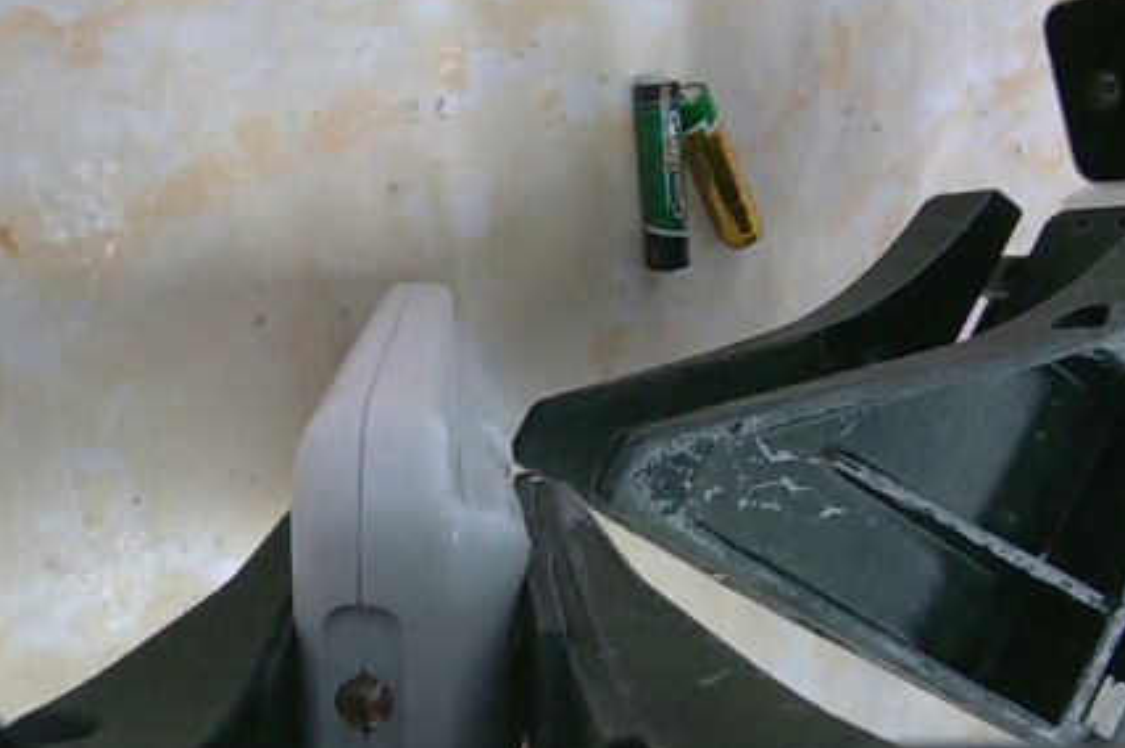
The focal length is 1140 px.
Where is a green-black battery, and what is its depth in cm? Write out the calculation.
Location: (654, 93)
Endpoints: (654, 81), (668, 270)
Span in the image = sqrt((668 - 654)^2 + (270 - 81)^2) = 190 px
Actual span: about 4.3 cm
Depth = focal length * actual span / span in the image = 1140 * 4.3 / 190 = 25.8 cm
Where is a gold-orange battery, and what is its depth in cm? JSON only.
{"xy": [710, 154], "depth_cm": 26.7}
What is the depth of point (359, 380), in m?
0.113
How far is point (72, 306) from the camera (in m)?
0.182
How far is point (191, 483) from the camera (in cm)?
20.1
